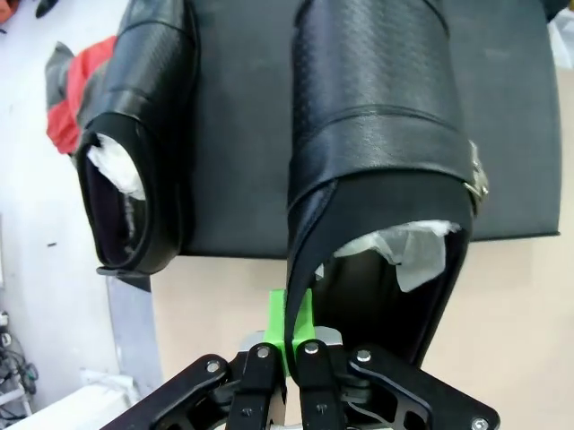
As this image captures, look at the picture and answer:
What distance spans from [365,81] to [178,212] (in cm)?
20.0

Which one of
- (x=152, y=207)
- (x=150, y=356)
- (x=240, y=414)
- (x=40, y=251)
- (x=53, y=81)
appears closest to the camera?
(x=240, y=414)

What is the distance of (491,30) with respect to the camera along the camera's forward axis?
8.53 inches

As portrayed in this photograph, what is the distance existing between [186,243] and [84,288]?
1525 millimetres

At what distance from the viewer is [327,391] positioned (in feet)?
0.271

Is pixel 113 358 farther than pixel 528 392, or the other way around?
pixel 113 358

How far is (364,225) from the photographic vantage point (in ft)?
0.313

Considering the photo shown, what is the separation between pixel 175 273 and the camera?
37.2 centimetres

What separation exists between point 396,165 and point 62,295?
1.929 m

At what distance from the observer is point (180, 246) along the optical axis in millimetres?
275

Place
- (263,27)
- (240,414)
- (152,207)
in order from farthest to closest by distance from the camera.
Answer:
(263,27), (152,207), (240,414)

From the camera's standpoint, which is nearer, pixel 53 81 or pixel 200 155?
pixel 200 155

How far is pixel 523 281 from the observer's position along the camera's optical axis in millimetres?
306

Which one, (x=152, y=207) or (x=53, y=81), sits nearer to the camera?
(x=152, y=207)

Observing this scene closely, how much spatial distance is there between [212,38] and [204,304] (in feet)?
0.936

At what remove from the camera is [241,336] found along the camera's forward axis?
14.06 inches

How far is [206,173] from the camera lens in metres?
0.283

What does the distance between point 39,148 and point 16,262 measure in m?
0.748

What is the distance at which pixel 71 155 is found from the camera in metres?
0.684

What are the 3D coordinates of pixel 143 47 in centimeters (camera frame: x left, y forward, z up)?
(11.5, 21.5, 13.6)

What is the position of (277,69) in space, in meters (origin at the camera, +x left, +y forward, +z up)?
(0.009, 0.252, 0.126)

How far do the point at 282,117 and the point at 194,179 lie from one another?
0.097m

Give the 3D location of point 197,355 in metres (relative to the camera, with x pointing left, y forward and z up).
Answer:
(0.112, 0.366, -0.166)
